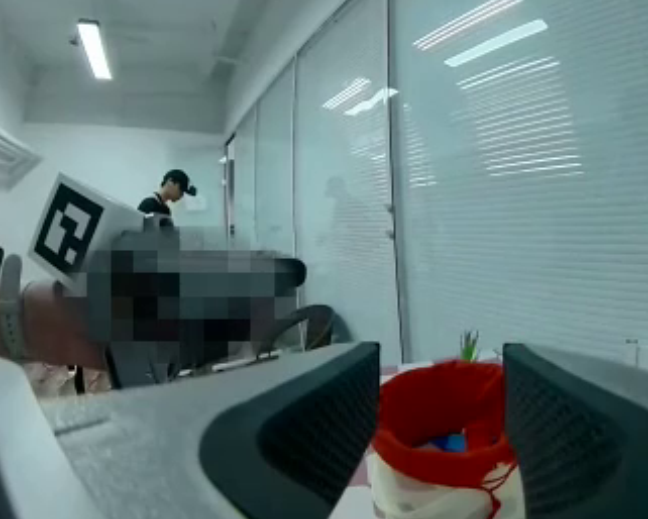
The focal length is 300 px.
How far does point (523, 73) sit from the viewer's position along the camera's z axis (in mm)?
597

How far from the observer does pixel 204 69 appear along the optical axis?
368.4 cm

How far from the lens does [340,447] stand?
86 millimetres

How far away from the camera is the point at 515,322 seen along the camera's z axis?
76.2 cm

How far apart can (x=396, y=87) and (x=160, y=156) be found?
3.672 metres

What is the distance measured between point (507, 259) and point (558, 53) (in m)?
0.599

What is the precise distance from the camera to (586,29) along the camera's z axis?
407 millimetres

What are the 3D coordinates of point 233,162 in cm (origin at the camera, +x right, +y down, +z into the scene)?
(-116.2, -114.1, 381.5)

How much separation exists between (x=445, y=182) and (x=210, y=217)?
12.146 ft

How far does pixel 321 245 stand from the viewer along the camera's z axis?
1.773m

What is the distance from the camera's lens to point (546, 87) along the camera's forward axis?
0.549 metres

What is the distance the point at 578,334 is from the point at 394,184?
0.833 m

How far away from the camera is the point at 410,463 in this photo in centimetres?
25.2

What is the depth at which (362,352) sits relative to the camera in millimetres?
102

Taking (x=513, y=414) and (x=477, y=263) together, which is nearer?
(x=513, y=414)

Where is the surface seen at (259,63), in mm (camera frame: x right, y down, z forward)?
(-736, -1804, 2680)

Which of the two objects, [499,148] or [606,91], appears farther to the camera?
[499,148]

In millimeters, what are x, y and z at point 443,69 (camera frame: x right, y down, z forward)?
(371, -651, 857)

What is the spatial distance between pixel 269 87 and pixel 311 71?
2.970ft

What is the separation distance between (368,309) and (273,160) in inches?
60.93

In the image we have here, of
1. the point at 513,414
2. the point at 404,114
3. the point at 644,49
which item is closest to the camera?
the point at 513,414

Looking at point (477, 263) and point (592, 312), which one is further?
point (477, 263)

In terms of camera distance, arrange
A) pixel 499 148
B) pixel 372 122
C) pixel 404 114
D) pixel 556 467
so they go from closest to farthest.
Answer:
1. pixel 556 467
2. pixel 499 148
3. pixel 404 114
4. pixel 372 122
